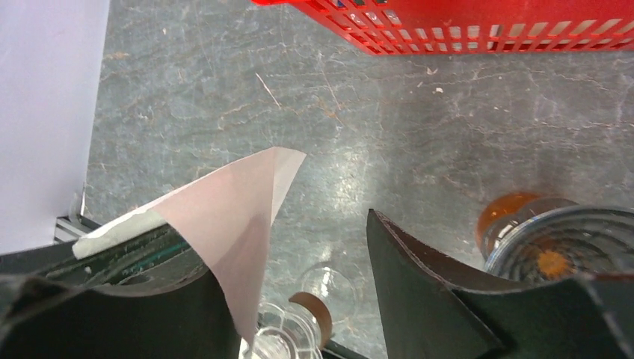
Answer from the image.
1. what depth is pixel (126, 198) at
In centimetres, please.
58.7 centimetres
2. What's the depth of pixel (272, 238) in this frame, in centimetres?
47.0 centimetres
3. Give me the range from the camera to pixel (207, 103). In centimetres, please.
50.6 centimetres
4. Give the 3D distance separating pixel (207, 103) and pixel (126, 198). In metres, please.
0.248 metres
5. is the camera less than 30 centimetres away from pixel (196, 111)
no
